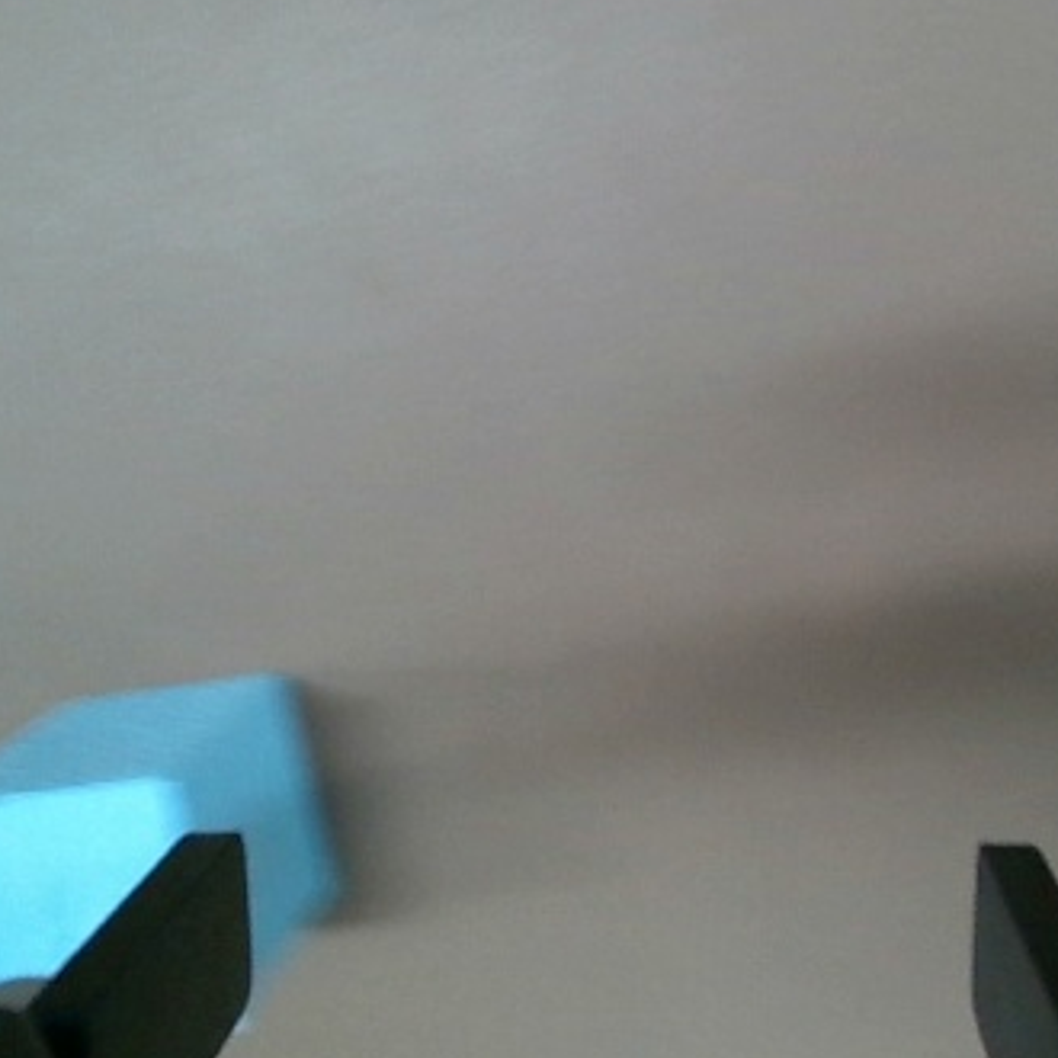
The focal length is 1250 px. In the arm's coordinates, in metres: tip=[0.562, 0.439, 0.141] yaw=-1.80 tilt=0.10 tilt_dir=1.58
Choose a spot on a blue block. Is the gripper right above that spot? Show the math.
Blue block: at (36, 841)
Going straight down, the gripper lands at: (712, 573)
Error right in the picture ~ -0.140 m
Error up in the picture ~ -0.042 m
Picture right, in the arm's axes = (cos(yaw), sin(yaw)) = (cos(-1.80), sin(-1.80)) = (-0.227, -0.974)
Picture up, in the arm's axes = (-sin(yaw), cos(yaw)) = (0.974, -0.227)
Move = error right * picture right + error up * picture up = -0.140 * (-0.227, -0.974) + (-0.042) * (0.974, -0.227) = (-0.009, 0.146) m
Goal = tip + move = (0.562, 0.439) + (-0.009, 0.146) = (0.553, 0.585) m
Distance to move = sqrt((-0.009)**2 + 0.146**2) = 0.146 m
Lined up (within 0.02 m)? 0.146 >= 0.02, so no
